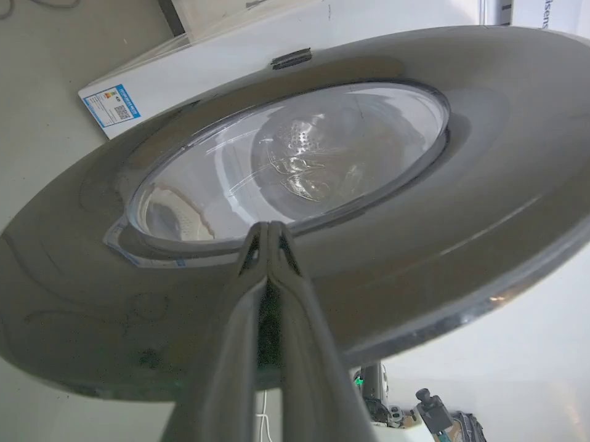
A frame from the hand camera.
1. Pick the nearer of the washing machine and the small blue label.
the washing machine
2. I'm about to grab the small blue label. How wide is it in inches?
approx. 2.7 inches
